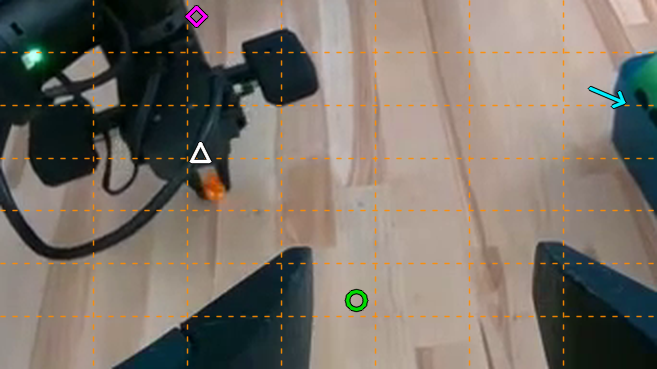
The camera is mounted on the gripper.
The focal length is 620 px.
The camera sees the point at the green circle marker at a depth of 41.9 centimeters.
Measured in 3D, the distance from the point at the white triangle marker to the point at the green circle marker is 14.4 centimeters.
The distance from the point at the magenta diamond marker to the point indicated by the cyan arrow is 39.9 centimeters.
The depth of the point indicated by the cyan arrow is 42.0 centimeters.
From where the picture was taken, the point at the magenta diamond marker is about 61.3 centimeters away.
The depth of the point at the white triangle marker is 36.1 centimeters.
